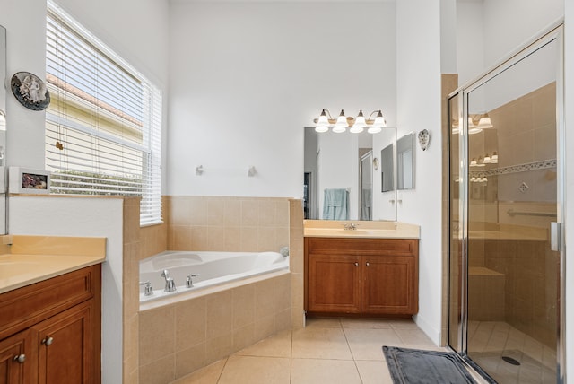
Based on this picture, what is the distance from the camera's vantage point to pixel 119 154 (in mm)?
2510

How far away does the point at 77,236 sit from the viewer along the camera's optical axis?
4.75ft

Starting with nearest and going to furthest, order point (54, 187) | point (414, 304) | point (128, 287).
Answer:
point (128, 287) → point (54, 187) → point (414, 304)

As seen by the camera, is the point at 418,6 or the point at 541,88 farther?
the point at 418,6

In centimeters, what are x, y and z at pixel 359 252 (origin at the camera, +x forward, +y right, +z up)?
(267, 65, -54)

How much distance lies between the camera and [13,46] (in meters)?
1.54

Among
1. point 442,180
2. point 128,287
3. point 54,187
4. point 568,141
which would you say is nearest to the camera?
point 568,141

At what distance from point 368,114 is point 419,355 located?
2331mm

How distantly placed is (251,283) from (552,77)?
210cm

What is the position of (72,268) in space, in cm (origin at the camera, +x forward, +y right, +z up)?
(127, -92, -33)

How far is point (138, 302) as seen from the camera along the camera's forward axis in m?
1.61

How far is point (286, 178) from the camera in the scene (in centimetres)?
326

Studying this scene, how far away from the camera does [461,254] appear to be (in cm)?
209

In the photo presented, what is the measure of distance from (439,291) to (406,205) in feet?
2.95

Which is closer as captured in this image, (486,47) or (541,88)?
(541,88)

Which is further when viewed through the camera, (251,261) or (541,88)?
(251,261)

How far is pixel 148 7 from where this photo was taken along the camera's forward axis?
282 centimetres

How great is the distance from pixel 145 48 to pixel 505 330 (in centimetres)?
355

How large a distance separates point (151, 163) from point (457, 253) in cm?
285

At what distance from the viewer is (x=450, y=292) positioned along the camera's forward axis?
7.21 feet

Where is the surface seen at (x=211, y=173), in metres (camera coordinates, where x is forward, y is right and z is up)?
(3.26, -0.83, 0.20)

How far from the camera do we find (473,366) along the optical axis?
1.96 m

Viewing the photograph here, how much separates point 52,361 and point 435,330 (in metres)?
2.40
